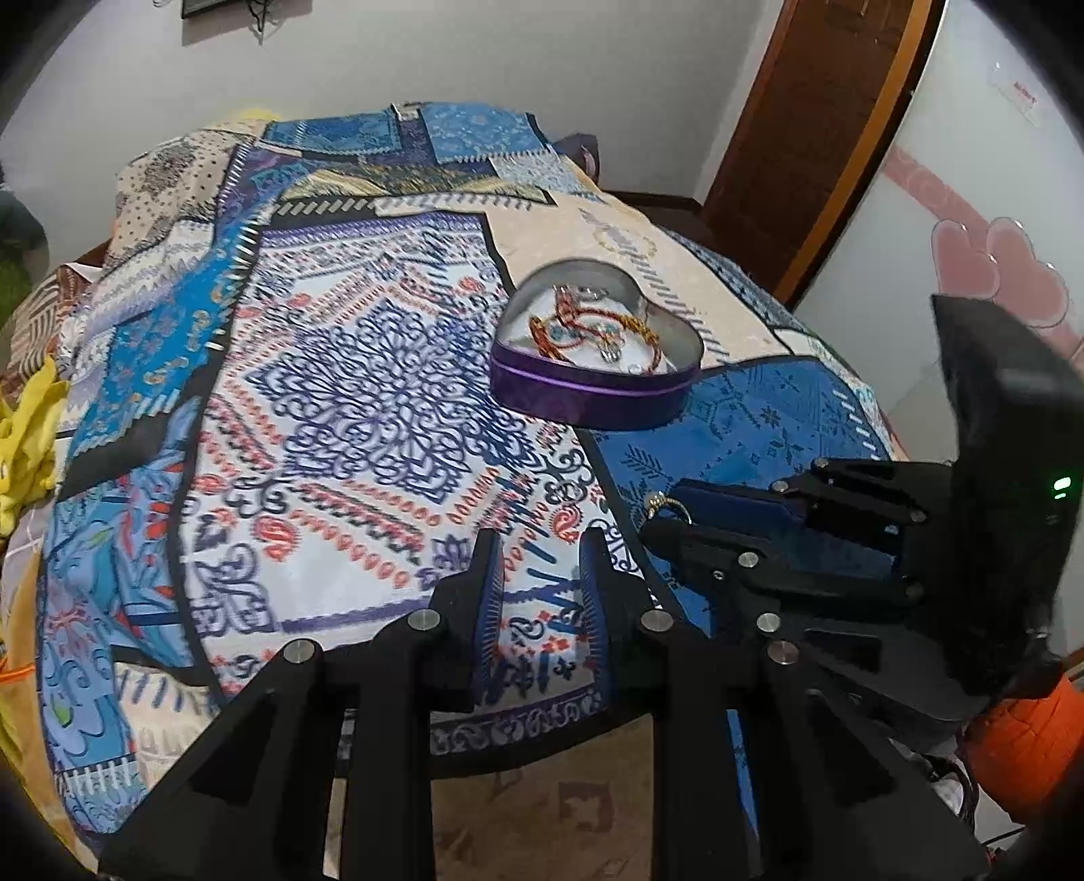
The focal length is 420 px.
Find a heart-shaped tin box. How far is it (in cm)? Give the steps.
Position in the image: (581, 350)
Edge pixels: (499, 322), (698, 371)
Span in the image = √((698 − 499)² + (371 − 322)²) = 205 px
True span ≈ 9.4 cm
Distance = focal length × true span ÷ span in the image = 420 × 9.4 ÷ 205 = 19.3 cm
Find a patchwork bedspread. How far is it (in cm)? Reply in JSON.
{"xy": [284, 444], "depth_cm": 14.0}
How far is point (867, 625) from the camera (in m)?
0.085
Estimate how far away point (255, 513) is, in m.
0.107
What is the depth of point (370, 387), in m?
0.182
